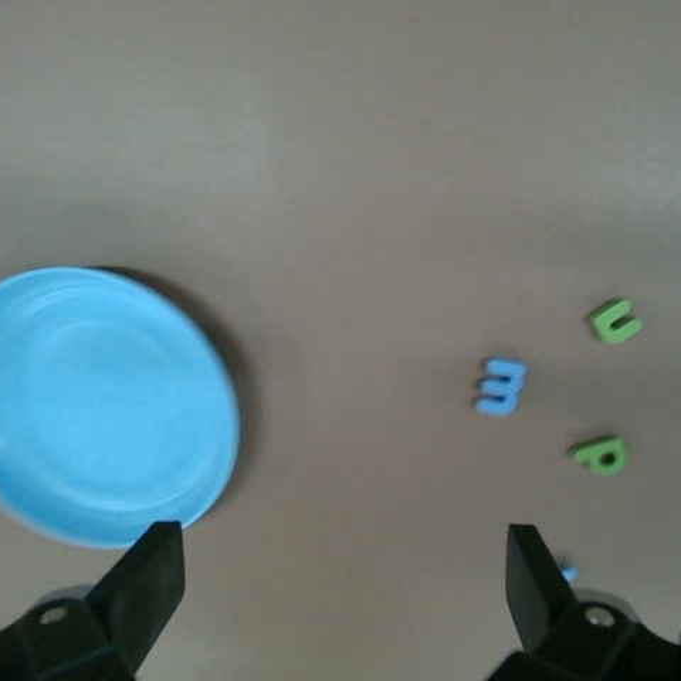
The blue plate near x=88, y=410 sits 15.1 in from the camera.
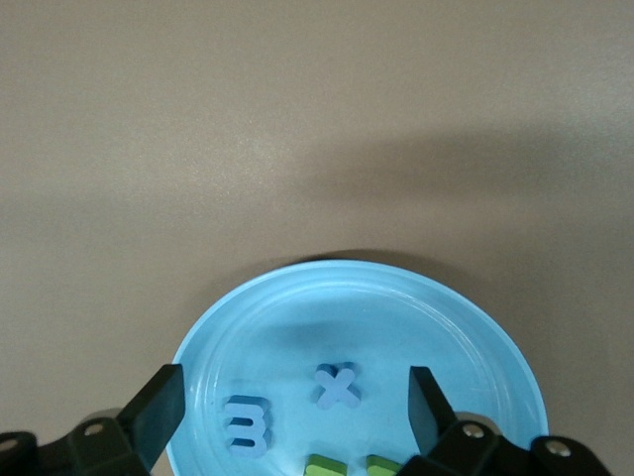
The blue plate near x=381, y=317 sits 8.1 in from the camera.
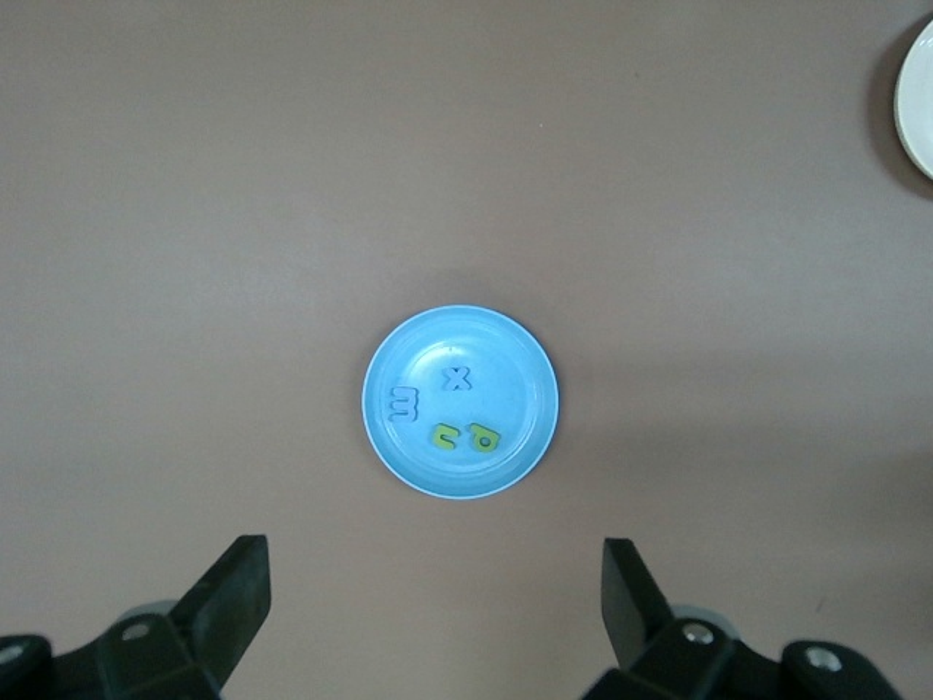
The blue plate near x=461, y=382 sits 23.4 in from the camera.
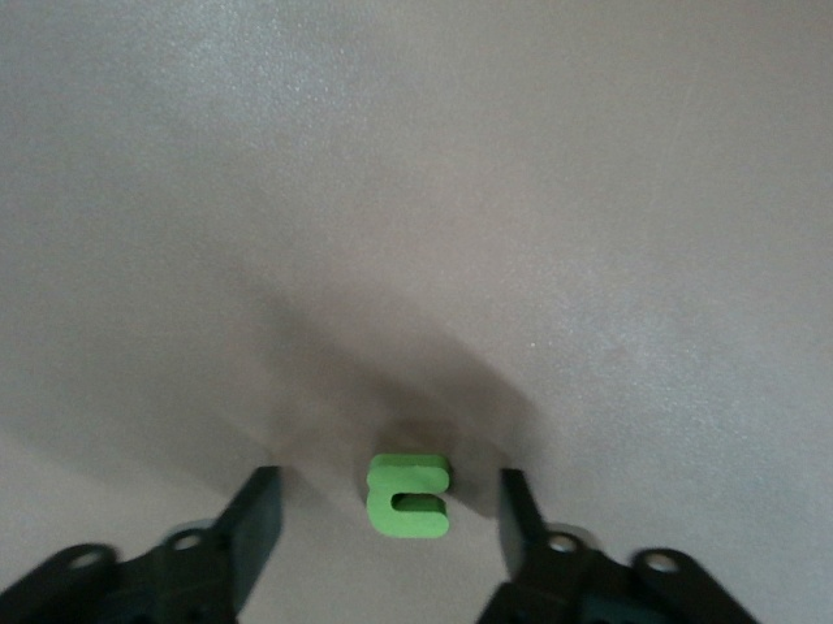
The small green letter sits 5.9 in from the camera.
